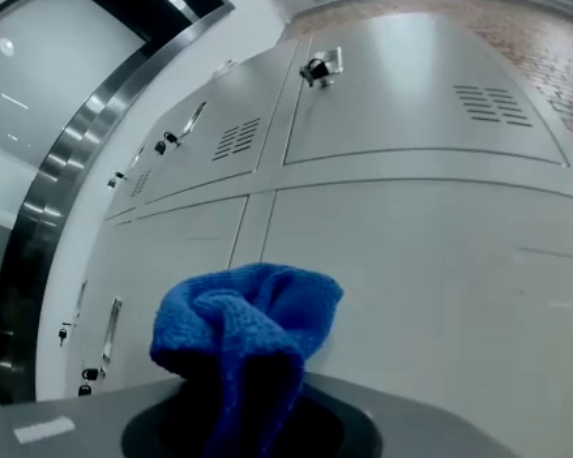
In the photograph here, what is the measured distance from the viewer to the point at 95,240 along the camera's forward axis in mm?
426

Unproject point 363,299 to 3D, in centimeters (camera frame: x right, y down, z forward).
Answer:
(4.7, 4.1, 11.1)

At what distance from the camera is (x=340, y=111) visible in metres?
0.198

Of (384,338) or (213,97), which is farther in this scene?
(213,97)

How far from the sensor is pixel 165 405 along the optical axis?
0.156ft

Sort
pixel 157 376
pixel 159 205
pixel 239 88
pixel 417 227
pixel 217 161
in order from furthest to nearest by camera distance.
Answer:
pixel 239 88, pixel 159 205, pixel 217 161, pixel 157 376, pixel 417 227

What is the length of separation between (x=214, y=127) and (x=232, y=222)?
0.730 feet

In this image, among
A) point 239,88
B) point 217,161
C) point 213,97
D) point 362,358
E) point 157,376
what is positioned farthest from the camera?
point 213,97

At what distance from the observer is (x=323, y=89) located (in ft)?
0.761

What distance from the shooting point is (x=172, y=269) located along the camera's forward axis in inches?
7.74

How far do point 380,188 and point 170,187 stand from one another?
0.297 meters

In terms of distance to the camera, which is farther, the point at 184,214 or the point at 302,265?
the point at 184,214

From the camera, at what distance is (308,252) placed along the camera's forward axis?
14.0 centimetres

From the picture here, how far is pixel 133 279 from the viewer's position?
0.755ft

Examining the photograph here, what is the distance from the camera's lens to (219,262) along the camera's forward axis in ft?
0.558

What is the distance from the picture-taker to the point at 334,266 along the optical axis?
0.127 meters

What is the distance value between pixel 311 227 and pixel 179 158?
0.304 m

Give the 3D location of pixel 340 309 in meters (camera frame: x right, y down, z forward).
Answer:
(0.034, 0.048, 0.113)

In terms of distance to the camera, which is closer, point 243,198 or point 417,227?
point 417,227

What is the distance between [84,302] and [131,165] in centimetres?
44.9

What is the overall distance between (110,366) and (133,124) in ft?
2.644

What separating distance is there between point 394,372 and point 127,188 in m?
0.628

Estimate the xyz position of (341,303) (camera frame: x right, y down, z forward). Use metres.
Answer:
(0.035, 0.044, 0.114)
